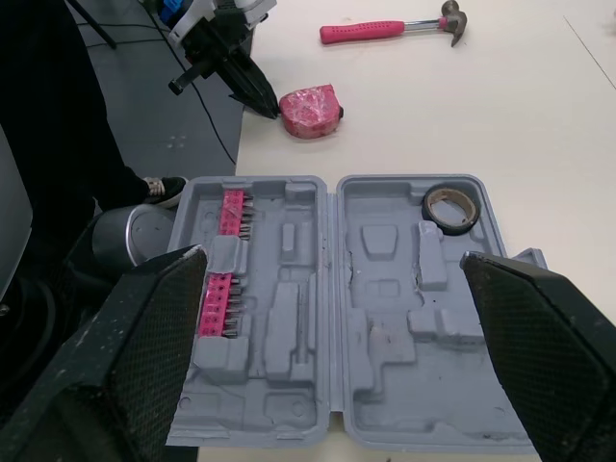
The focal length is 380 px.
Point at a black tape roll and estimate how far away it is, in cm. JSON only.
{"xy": [439, 192], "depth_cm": 30.5}
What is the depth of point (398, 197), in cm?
31.6
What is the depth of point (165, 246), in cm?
38.0
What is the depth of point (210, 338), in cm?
24.2
